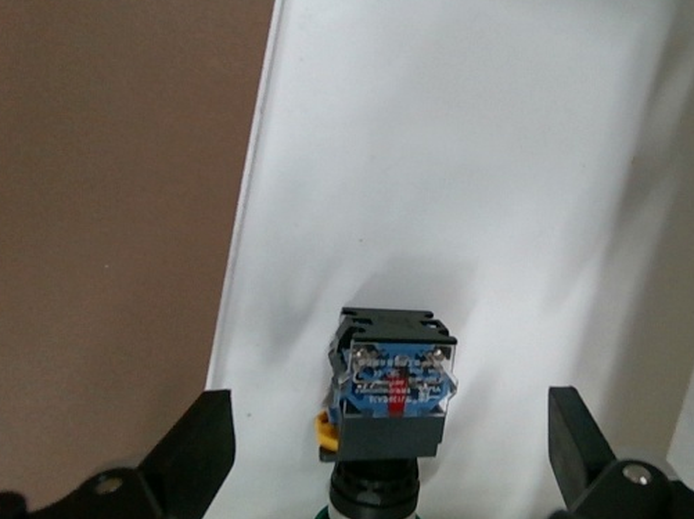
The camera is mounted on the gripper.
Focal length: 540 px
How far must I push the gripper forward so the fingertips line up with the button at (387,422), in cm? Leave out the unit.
0.6
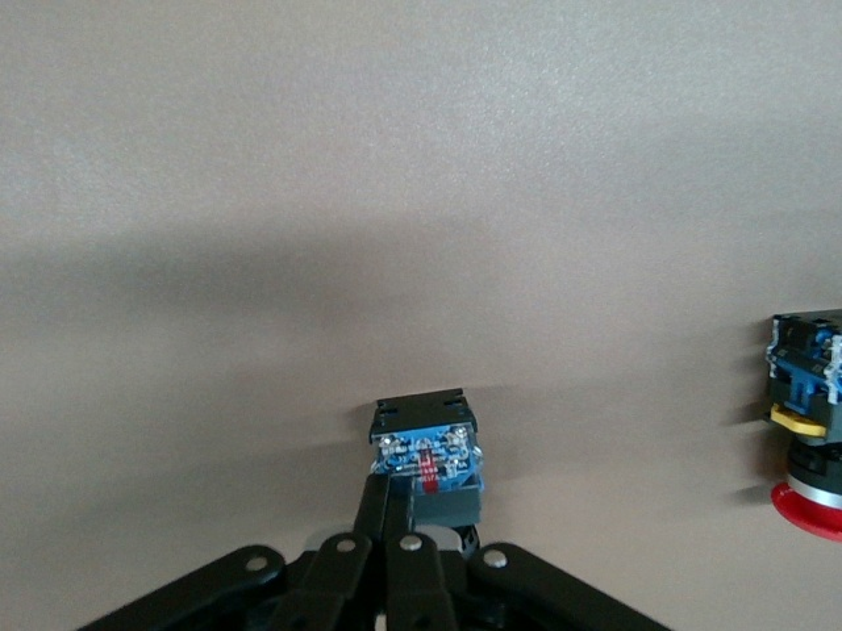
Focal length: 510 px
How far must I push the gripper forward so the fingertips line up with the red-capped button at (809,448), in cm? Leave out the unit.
1.3
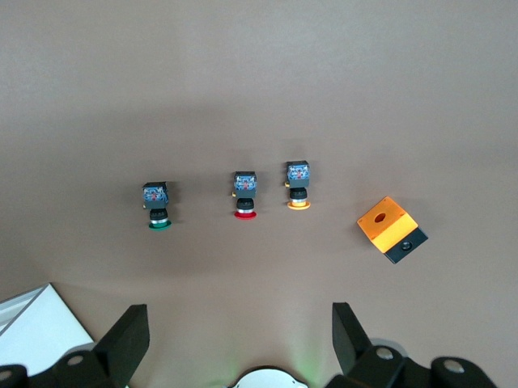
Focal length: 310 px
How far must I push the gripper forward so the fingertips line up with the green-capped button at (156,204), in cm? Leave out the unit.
35.0
